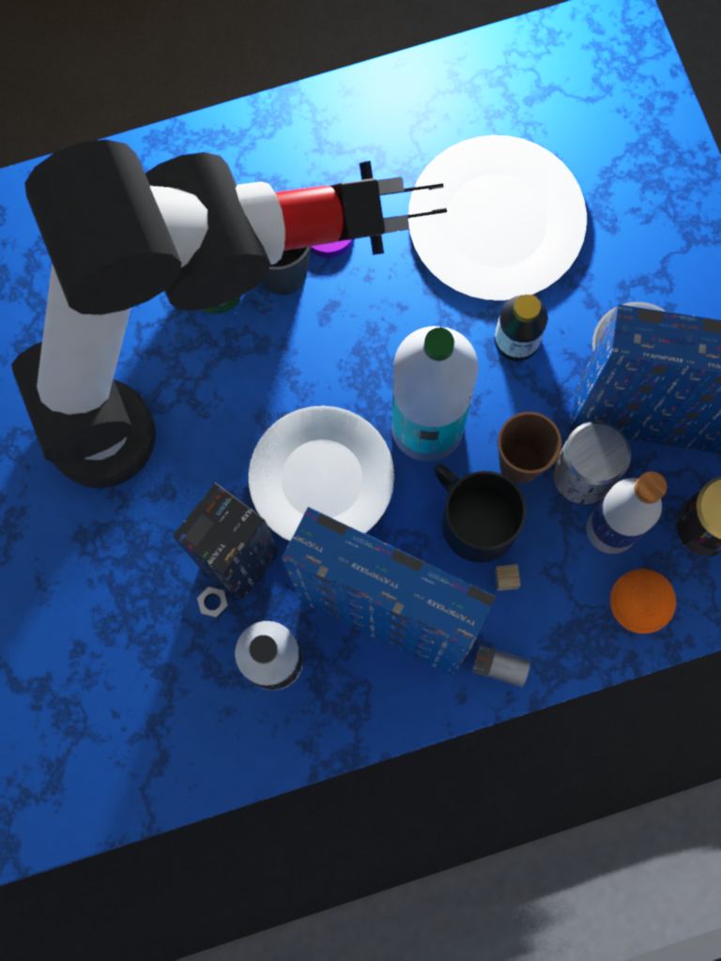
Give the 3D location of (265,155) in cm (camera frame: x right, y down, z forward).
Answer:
(-12.2, -41.8, 163.4)

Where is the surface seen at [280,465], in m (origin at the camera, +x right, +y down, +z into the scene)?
(-0.097, -0.019, 1.534)

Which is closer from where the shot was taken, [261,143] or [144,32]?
[261,143]

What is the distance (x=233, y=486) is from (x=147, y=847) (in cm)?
92.9

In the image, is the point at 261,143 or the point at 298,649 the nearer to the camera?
the point at 298,649

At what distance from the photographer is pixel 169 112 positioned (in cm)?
250.5

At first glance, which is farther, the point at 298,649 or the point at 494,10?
the point at 494,10

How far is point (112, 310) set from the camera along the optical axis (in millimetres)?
1093

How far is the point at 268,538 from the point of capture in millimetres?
1394

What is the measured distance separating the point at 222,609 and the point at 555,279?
1.882ft

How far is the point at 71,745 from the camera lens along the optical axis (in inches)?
57.81

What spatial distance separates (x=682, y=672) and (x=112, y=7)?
1.70 m

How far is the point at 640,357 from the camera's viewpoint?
1.27 m

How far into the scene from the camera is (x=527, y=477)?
147.0 centimetres

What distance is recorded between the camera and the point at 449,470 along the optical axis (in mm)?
1456

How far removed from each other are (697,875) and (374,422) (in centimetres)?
63.4

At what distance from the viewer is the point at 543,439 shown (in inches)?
58.78
